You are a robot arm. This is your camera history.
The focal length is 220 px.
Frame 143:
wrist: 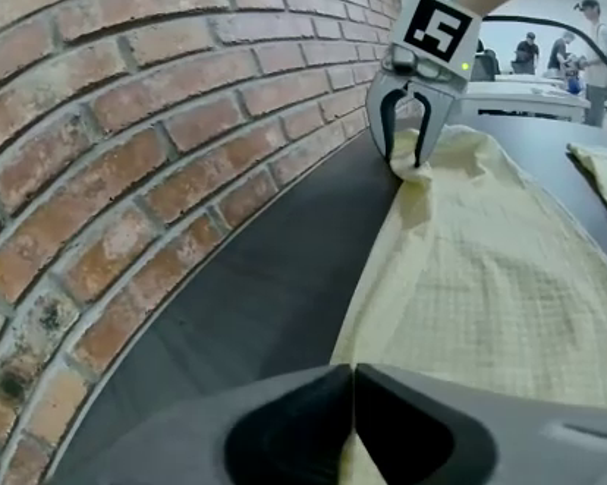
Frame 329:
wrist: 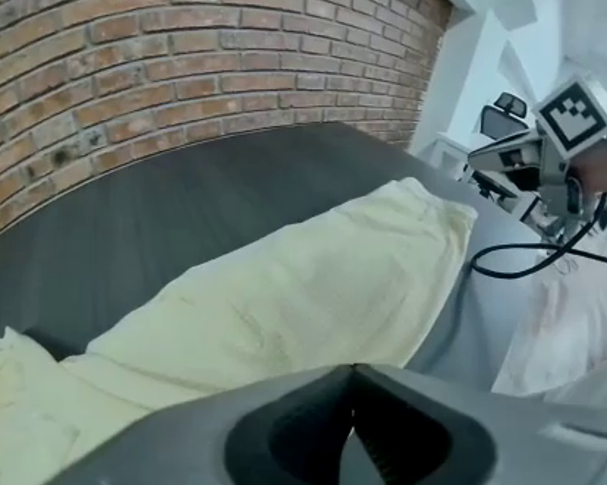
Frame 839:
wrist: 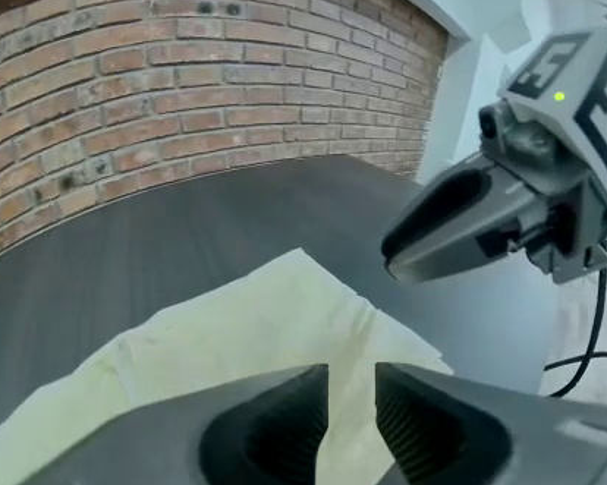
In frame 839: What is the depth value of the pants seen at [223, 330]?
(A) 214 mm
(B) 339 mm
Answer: A
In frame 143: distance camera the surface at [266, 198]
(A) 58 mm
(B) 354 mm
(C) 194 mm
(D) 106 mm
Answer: B
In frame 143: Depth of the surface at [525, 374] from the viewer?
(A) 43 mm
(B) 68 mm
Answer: B
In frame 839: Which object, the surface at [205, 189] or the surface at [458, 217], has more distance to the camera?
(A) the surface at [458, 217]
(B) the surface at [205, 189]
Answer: B
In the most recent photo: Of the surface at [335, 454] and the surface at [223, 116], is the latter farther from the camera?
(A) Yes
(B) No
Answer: A
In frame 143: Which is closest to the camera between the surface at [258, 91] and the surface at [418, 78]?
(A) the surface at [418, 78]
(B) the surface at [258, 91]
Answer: A
